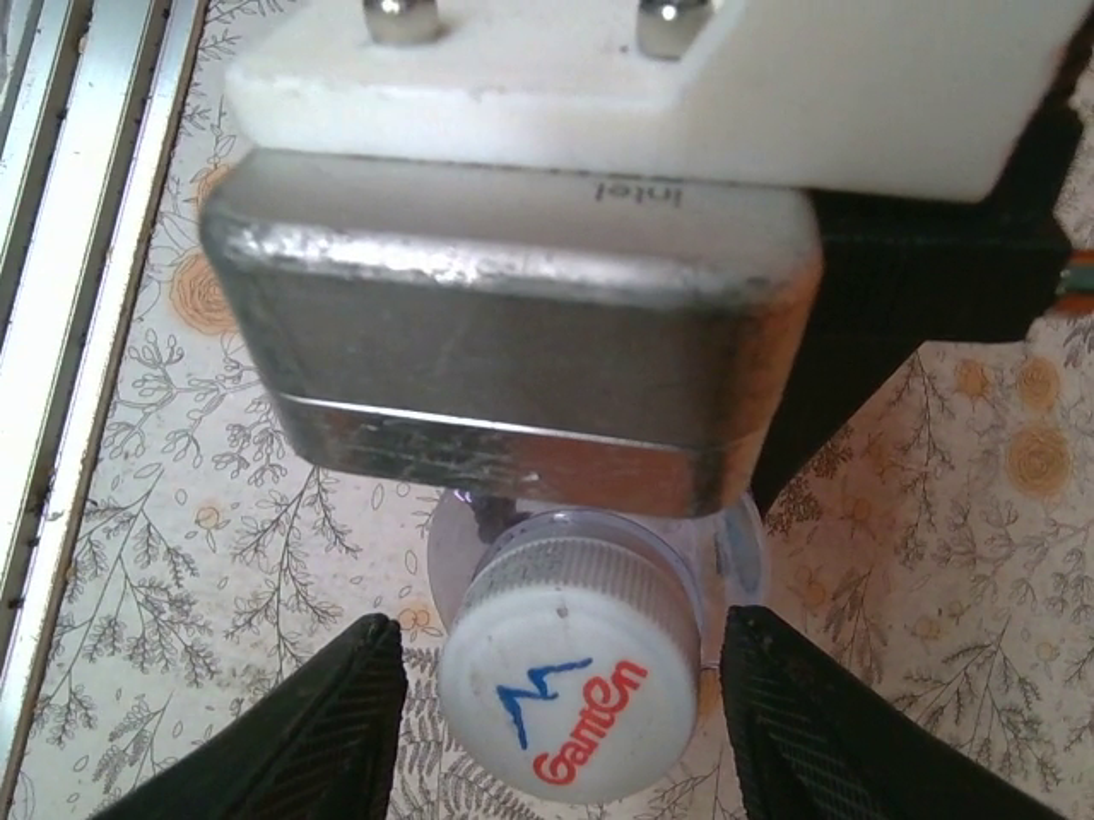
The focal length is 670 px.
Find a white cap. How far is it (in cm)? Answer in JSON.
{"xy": [568, 673], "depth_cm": 7.3}
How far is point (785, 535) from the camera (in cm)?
31.6
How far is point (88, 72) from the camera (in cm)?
27.7
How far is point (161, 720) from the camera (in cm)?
26.8
